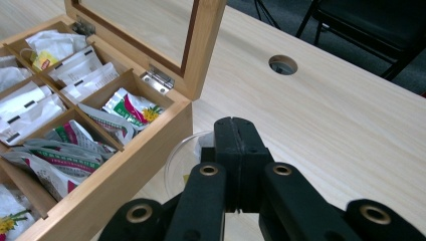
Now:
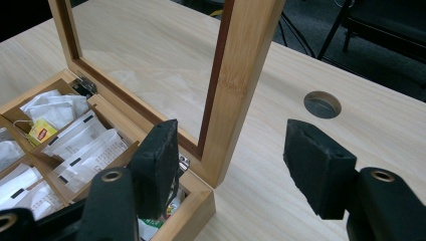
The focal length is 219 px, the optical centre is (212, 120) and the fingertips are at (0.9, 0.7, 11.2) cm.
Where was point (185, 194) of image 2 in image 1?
[170, 103]
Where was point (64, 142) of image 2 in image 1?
[68, 69]
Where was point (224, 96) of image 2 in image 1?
[203, 15]
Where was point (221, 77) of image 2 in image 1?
[201, 1]
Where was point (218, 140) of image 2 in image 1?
[198, 49]
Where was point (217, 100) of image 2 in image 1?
[198, 19]
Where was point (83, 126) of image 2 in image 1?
[84, 58]
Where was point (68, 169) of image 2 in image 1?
[74, 89]
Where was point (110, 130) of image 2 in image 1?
[106, 64]
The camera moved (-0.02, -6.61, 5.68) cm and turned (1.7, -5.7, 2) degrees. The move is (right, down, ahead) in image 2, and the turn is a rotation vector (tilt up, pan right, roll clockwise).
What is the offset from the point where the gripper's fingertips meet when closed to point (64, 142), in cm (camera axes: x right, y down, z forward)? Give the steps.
In image 1: (68, 69)
Lens distortion: small
Corrected for the turn = (68, 69) rotated by (-1.7, 5.7, -2) degrees = (97, 83)
Disparity in y = 83 - 142 = -59 px
Pixels from centre = 83 - 120 = -37 px
Depth = (focal length * move down - pixels from centre * move ahead) / disparity = (219 * (-6.61) - (-37) * 5.68) / (-59) = (-1447.59 - (-210.16)) / (-59) = -1237.43 / (-59) = 21.0 cm
Right of the camera = (x - centre x) * depth / focal length = (64 - 212) * 21.0 / 219 = -14.2 cm
Down from the camera = (y - centre y) * depth / focal length = (142 - 120) * 21.0 / 219 = 2.1 cm
Offset = (right, down, depth) - fingertips = (-14.2, 2.1, 21.0) - (0.9, 0.7, 11.2) = (-15.1, 1.4, 9.8) cm
Is that point where the fingertips would close? no
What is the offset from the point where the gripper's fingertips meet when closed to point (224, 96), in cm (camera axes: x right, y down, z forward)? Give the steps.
In image 1: (203, 15)
Lens distortion: small
Corrected for the turn = (203, 15) rotated by (-1.7, 5.7, -2) degrees = (221, 23)
Disparity in y = 23 - 96 = -73 px
Pixels from centre = 23 - 120 = -97 px
Depth = (focal length * move down - pixels from centre * move ahead) / disparity = (219 * (-6.61) - (-97) * 5.68) / (-73) = (-1447.59 - (-550.96)) / (-73) = -896.63 / (-73) = 12.3 cm
Right of the camera = (x - centre x) * depth / focal length = (224 - 212) * 12.3 / 219 = 0.7 cm
Down from the camera = (y - centre y) * depth / focal length = (96 - 120) * 12.3 / 219 = -1.3 cm
Offset = (right, down, depth) - fingertips = (0.7, -1.3, 12.3) - (0.9, 0.7, 11.2) = (-0.2, -2.0, 1.1) cm
Is that point where the fingertips would close? no
